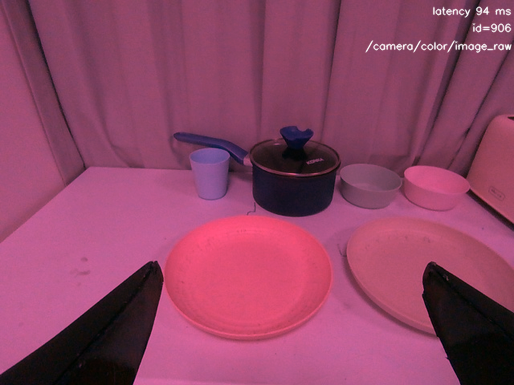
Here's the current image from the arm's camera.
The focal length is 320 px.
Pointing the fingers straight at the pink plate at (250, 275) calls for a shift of 0.7 inches to the left and 10.0 inches down.
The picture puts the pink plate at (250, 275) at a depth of 17.9 inches.
